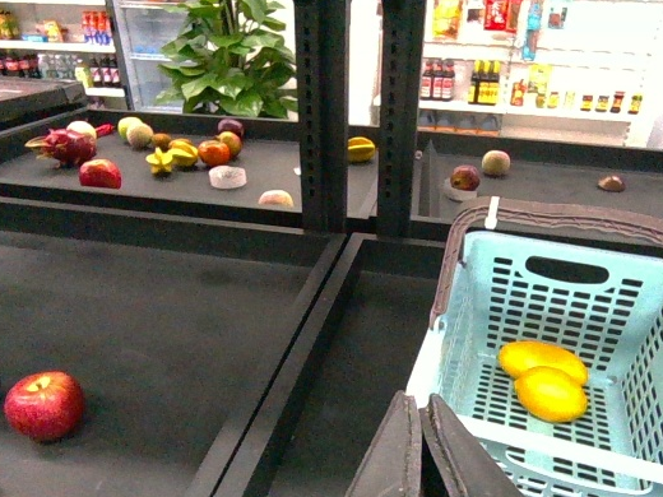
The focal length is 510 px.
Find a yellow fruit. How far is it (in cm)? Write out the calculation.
Location: (551, 395)
Opposite edges: (528, 371), (574, 418)
Size in the image = √((574 - 528)² + (418 - 371)²) = 66 px
Physical size ≈ 7.7 cm
Distance from the camera = focal length × physical size / size in the image = 510 × 7.7 / 66 = 59.5 cm
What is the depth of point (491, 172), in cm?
150.8
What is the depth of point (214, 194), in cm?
131.5
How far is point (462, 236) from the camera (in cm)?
49.3
